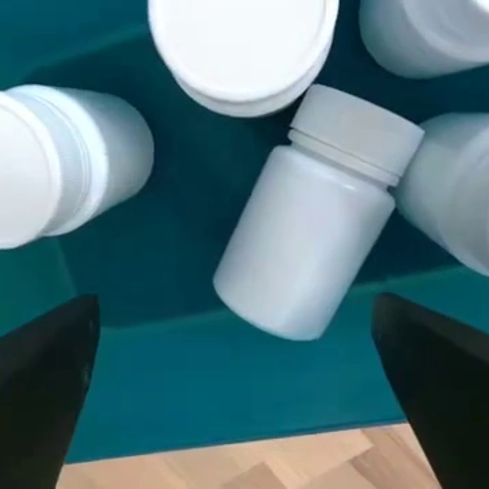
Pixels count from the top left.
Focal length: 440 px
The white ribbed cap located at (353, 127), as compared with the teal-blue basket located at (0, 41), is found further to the right in the image.
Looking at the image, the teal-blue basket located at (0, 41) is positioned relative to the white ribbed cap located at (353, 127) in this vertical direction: up.
